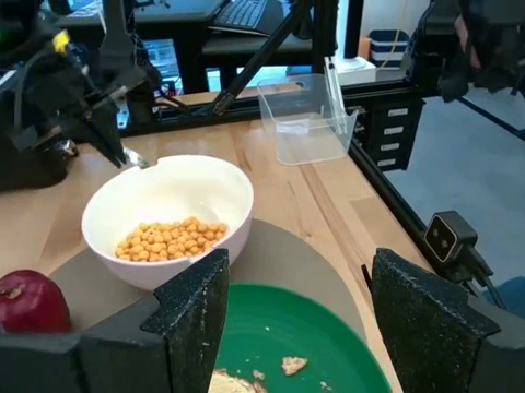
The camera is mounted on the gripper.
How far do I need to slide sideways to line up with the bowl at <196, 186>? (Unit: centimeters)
left 9.9
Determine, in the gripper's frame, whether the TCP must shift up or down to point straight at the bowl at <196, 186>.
down
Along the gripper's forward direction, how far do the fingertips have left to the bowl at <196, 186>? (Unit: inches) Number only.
13.4
